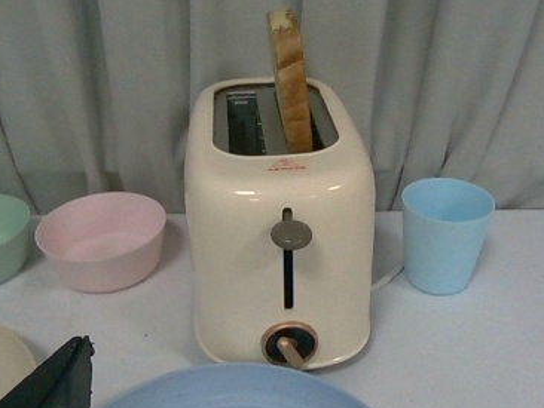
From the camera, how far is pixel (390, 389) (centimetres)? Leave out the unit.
42.6
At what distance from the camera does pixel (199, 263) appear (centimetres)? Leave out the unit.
39.6
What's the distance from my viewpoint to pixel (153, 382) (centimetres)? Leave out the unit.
39.1
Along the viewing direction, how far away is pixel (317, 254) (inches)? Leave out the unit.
14.9
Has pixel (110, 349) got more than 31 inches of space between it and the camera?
no
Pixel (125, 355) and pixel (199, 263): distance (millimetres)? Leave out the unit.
119
